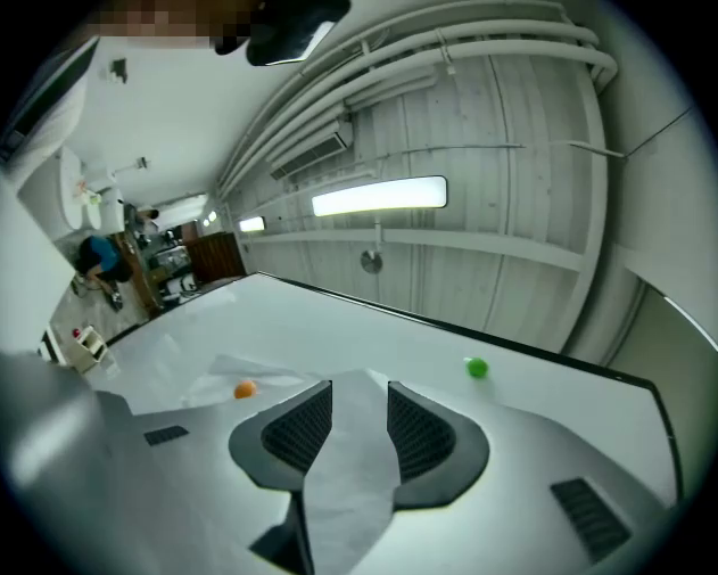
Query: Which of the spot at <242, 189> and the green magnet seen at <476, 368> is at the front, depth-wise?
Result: green magnet seen at <476, 368>
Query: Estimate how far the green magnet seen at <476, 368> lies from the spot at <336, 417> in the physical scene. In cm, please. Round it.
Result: 17
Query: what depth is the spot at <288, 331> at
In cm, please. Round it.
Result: 29
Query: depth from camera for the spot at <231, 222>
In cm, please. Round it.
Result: 343
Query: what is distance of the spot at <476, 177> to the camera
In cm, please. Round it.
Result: 98
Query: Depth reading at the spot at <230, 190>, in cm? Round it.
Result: 276
